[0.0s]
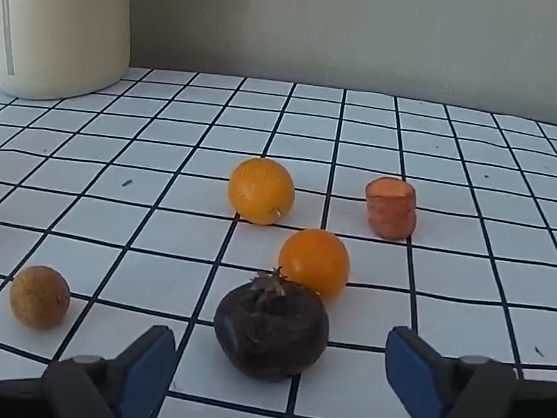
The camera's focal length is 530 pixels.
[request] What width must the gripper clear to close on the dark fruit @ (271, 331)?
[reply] 0.042m
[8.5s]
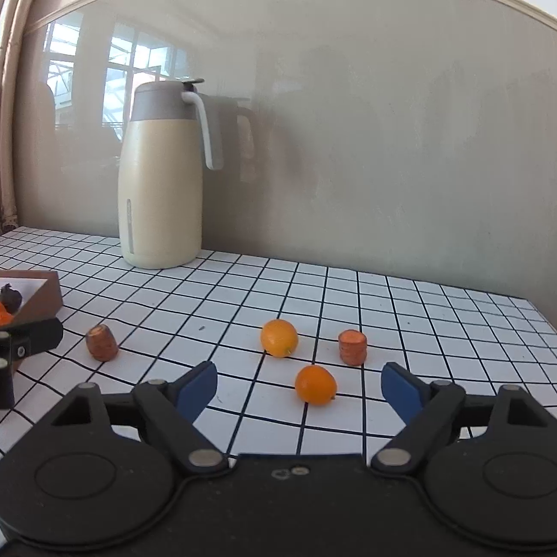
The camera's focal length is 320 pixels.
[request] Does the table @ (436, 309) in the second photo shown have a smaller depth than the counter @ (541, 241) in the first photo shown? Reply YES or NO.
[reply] NO
